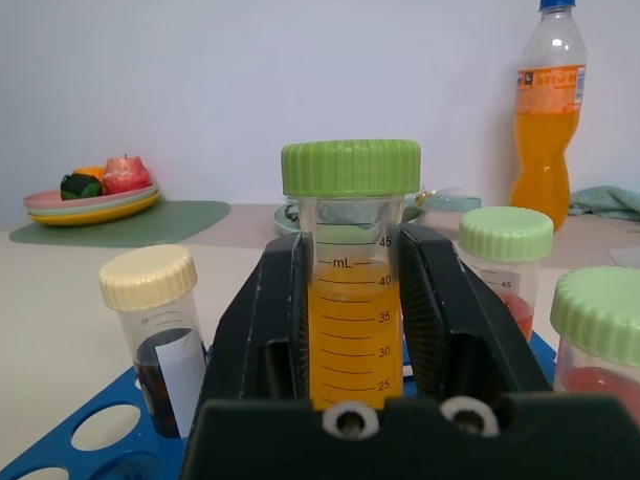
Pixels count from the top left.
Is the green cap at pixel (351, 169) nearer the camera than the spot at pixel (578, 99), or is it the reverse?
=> green cap at pixel (351, 169)
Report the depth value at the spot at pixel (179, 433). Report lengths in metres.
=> 0.164
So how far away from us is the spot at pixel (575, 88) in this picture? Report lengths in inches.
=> 16.3
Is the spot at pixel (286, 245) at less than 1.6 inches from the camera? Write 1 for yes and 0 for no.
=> 0
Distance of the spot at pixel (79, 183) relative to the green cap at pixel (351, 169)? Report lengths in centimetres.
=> 64.6
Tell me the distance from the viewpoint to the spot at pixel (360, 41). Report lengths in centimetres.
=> 54.1
